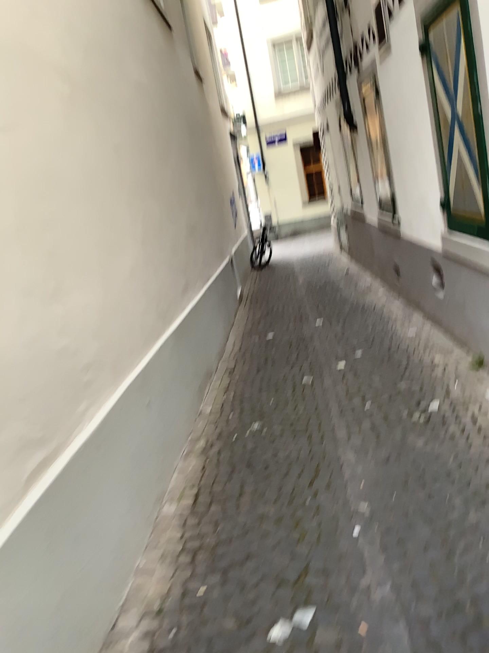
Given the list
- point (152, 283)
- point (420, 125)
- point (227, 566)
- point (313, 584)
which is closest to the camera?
point (313, 584)

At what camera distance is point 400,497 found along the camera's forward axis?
2.59m

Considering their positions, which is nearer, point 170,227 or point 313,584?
point 313,584

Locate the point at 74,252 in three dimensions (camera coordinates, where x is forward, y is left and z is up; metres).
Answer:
(2.40, 0.76, 0.32)

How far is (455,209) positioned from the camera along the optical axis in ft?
12.7

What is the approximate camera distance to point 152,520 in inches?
107

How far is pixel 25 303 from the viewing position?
1.90m

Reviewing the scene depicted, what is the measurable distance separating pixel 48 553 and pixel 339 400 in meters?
2.57

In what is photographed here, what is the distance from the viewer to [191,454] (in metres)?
3.42

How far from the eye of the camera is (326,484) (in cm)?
285

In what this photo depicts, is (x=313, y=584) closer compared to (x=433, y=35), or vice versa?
(x=313, y=584)

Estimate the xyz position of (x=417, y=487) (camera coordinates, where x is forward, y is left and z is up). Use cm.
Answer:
(265, -84, -79)

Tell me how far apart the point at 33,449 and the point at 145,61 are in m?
3.77

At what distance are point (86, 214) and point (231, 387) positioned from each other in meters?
2.31

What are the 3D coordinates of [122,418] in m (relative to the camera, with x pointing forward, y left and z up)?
(2.58, 0.59, -0.45)

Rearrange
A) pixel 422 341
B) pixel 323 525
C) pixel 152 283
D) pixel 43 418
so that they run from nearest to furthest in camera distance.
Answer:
1. pixel 43 418
2. pixel 323 525
3. pixel 152 283
4. pixel 422 341

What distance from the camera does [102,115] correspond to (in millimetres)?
3045

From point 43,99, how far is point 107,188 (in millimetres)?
718

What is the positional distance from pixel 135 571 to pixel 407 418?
6.19ft

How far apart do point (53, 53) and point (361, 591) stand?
2622 millimetres

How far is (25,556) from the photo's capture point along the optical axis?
1.60 metres

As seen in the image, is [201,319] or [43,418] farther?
[201,319]

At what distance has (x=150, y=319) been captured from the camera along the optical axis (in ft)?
11.2
